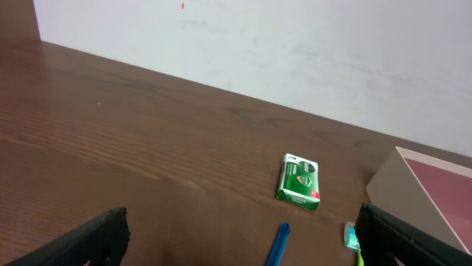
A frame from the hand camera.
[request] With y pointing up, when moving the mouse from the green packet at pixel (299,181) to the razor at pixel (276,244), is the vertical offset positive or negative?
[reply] negative
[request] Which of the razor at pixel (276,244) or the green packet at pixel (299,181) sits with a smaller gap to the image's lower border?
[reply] the razor
